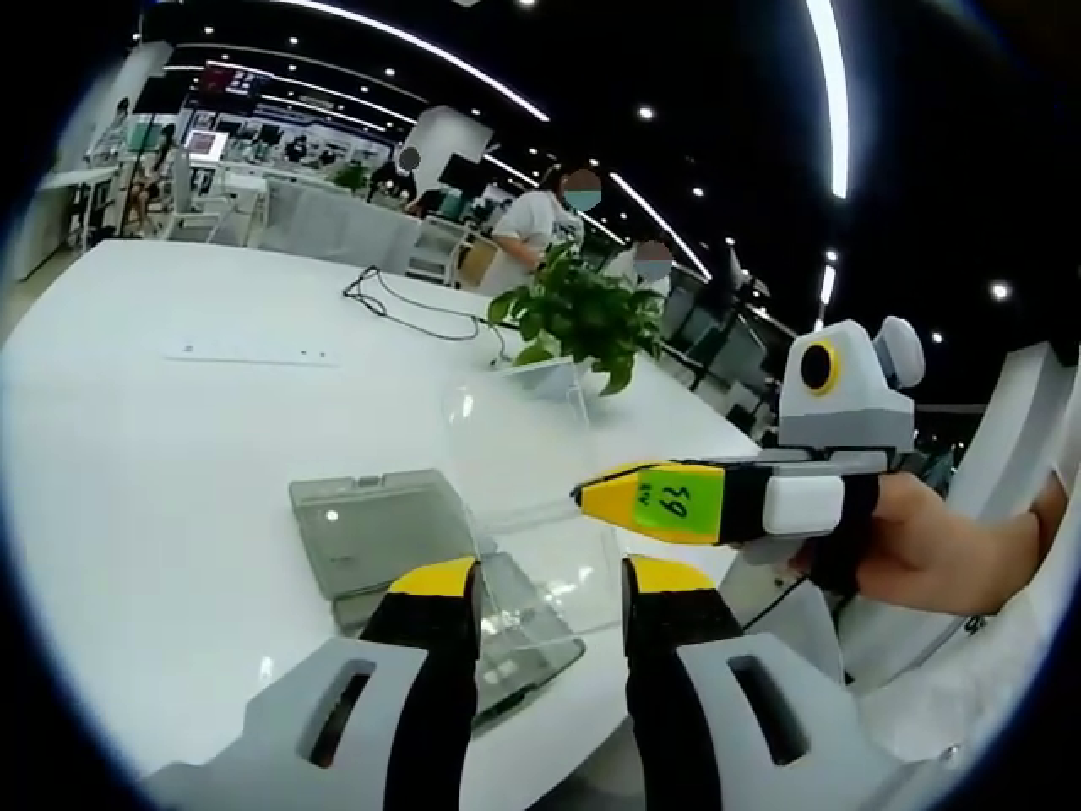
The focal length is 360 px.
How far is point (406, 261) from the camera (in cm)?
113.9
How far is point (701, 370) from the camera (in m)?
2.052
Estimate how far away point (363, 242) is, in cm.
100.1
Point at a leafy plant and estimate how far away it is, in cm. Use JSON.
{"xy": [580, 313], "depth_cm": 64.8}
